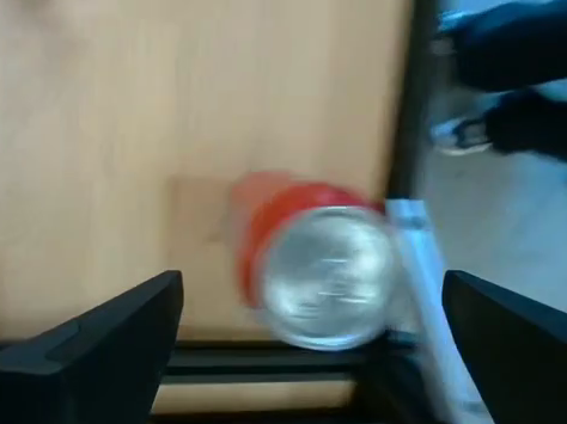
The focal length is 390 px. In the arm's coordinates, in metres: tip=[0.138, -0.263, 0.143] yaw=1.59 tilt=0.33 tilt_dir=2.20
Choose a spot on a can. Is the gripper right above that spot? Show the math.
Can: at (314, 243)
Going straight down, the gripper lands at: (273, 254)
Gap right in the picture ~ 0.015 m
Gap up in the picture ~ 0.004 m
Picture right, in the arm's axes = (cos(yaw), sin(yaw)) = (cos(1.59), sin(1.59)) = (-0.019, 1.000)
Picture up, in the arm's axes = (-sin(yaw), cos(yaw)) = (-1.000, -0.019)
Move = gap right * picture right + gap up * picture up = 0.015 * (-0.019, 1.000) + 0.004 * (-1.000, -0.019) = (-0.004, 0.015) m
New position = tip + move = (0.138, -0.263) + (-0.004, 0.015) = (0.134, -0.248) m
Distance to move = sqrt((-0.004)**2 + 0.015**2) = 0.016 m
Lined up (within 0.02 m)? 0.016 < 0.02, so yes
